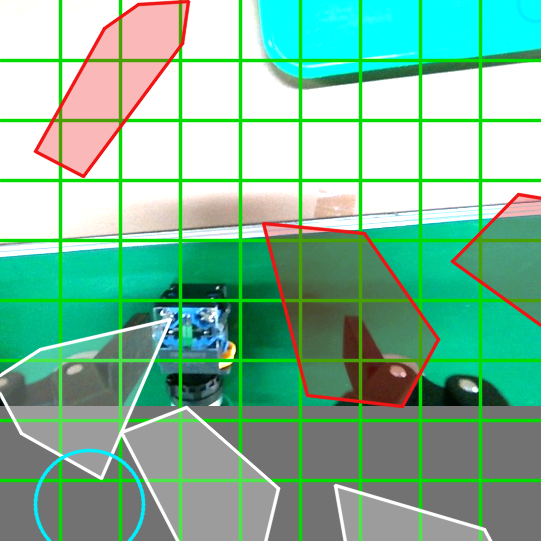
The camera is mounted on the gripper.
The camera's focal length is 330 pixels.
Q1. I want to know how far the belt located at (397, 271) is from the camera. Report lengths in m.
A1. Maybe 0.185 m.

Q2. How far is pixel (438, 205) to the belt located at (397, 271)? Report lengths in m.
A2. Straight line: 0.092 m.

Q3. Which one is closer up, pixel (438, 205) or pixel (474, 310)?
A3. Pixel (474, 310) is nearer.

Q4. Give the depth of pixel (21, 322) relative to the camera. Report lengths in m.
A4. Its depth is about 0.198 m.

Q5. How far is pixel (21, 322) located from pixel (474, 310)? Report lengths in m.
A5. approx 0.270 m

